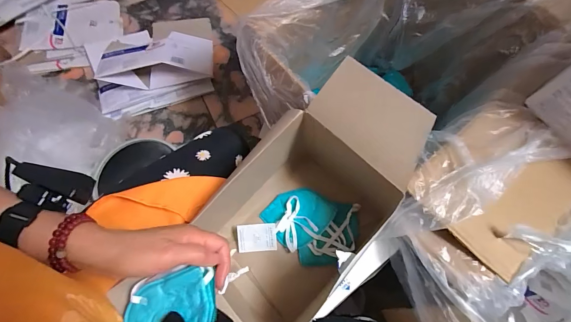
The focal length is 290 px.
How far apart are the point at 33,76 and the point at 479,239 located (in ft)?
4.87

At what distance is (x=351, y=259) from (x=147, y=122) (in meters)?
0.99

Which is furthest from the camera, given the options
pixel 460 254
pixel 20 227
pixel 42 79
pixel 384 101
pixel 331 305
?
pixel 42 79

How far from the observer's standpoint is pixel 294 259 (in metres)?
0.52

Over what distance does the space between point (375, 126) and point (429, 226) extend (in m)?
0.19

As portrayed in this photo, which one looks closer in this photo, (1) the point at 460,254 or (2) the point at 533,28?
(1) the point at 460,254

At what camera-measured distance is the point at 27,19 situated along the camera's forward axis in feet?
3.79

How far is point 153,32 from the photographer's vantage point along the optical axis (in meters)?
1.23

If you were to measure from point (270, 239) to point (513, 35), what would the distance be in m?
0.73

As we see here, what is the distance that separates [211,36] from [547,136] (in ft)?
3.79

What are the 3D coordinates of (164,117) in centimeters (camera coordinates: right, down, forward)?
(-46.7, -16.9, 112.0)

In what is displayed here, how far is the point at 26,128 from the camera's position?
710 mm

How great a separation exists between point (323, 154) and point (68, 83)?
3.655 ft

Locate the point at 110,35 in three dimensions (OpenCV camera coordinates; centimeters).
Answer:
(-72.0, -51.3, 118.8)

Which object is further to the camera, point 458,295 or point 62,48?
point 62,48

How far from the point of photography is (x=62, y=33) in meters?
1.15

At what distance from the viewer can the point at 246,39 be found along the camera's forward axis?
59.4 cm

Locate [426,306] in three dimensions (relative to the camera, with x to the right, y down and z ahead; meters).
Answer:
(0.218, 0.223, 0.446)

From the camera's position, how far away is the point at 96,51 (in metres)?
1.17

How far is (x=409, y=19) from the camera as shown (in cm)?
80.8

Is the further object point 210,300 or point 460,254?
point 460,254

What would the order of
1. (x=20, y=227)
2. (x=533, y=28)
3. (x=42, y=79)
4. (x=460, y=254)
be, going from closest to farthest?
(x=20, y=227) → (x=460, y=254) → (x=533, y=28) → (x=42, y=79)

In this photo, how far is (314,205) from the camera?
1.793 ft
